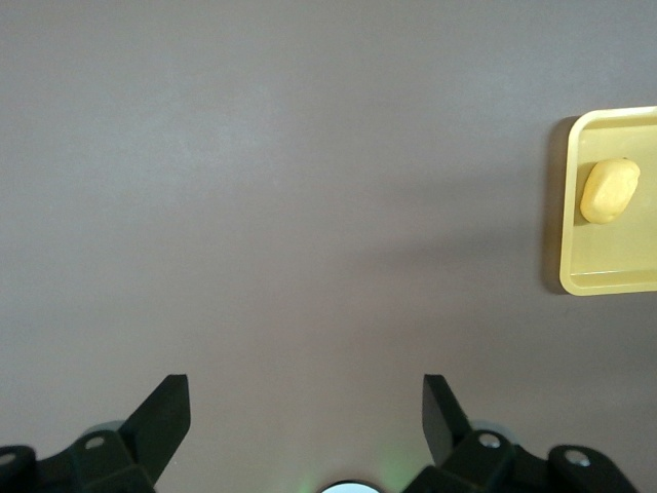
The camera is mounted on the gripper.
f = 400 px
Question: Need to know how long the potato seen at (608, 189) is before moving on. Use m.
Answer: 0.090m

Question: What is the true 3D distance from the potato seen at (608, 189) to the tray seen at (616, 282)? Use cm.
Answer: 14.8cm

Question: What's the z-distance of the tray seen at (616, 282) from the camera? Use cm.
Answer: 57.8cm

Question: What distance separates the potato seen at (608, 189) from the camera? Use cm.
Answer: 52.5cm

